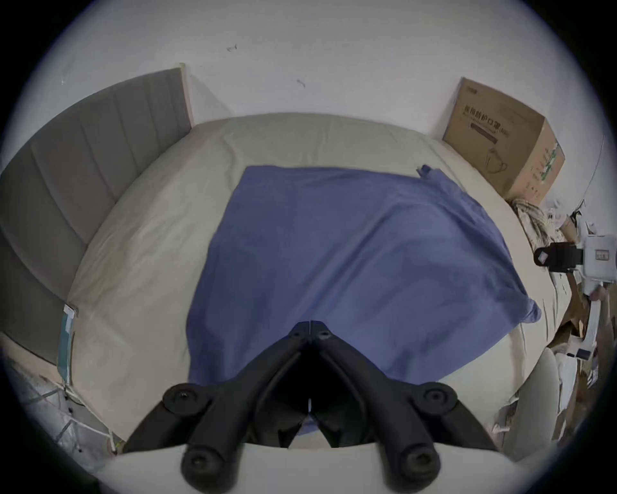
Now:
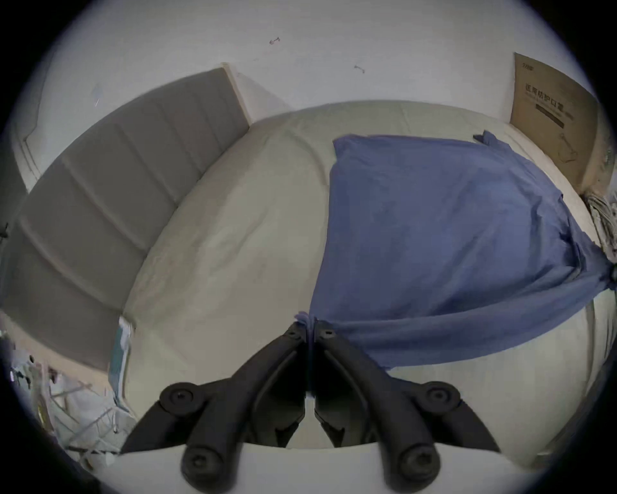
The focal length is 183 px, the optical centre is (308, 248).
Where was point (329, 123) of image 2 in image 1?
[259, 133]
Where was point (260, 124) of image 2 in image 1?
[200, 128]
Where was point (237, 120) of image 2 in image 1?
[181, 121]
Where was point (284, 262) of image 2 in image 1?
[193, 247]
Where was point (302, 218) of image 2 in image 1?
[213, 214]
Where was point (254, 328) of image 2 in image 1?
[167, 298]
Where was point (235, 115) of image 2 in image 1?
[180, 116]
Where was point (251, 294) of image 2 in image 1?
[167, 272]
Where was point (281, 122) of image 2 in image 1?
[219, 128]
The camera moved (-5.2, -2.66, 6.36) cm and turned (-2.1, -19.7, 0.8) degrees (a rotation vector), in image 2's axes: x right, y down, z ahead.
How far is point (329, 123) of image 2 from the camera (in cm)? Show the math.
Match in image 1: (259, 133)
Lens distortion: too large to triangulate
Estimated depth ≈ 48.2 cm
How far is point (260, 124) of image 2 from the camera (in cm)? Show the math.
Match in image 1: (200, 128)
Lens distortion: too large to triangulate
Estimated depth ≈ 69.9 cm
